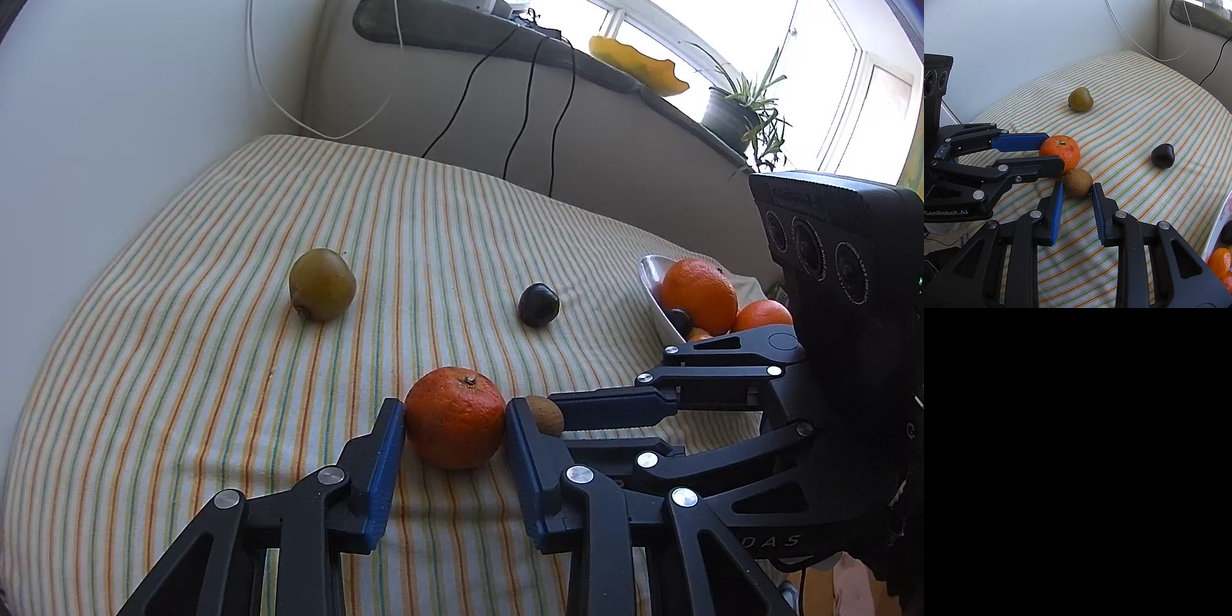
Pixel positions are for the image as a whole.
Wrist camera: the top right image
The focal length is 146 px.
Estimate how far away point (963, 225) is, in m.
0.12
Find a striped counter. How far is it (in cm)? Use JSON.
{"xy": [1134, 114], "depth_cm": 17.4}
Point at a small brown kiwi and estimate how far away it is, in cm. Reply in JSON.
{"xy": [1077, 182], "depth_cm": 11.4}
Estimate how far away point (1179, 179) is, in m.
0.12
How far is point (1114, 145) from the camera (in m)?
0.15
